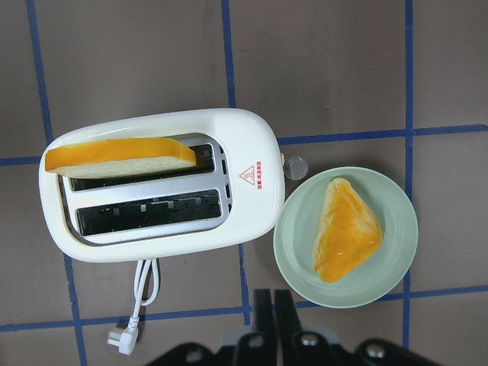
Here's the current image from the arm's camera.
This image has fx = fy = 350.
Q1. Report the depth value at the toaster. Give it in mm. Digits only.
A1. 327

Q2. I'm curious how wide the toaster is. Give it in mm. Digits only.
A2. 131

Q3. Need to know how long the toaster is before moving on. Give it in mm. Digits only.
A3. 224

